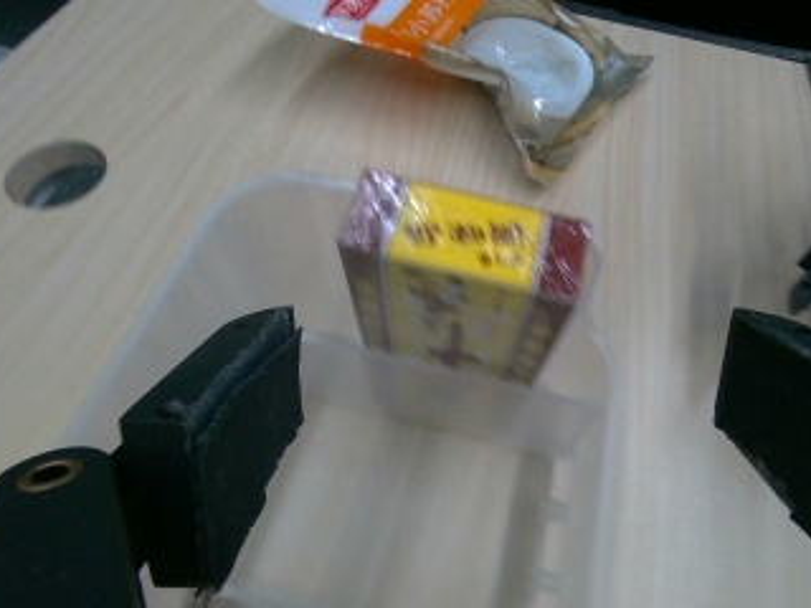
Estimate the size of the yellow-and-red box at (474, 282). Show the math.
True span ~ 5.7 cm
Endpoints: (340, 250), (571, 306)
Span in the image = sqrt((571 - 340)**2 + (306 - 250)**2) = 238 px
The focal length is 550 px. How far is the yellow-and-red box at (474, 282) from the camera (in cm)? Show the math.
Distance from the camera = focal length * true span / span in the image = 550 * 5.7 / 238 = 13.2 cm
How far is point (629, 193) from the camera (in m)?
0.317
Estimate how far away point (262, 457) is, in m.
0.081
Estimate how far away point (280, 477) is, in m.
0.222
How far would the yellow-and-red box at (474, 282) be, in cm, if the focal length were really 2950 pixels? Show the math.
Distance from the camera = focal length * true span / span in the image = 2950 * 5.7 / 238 = 70.7 cm
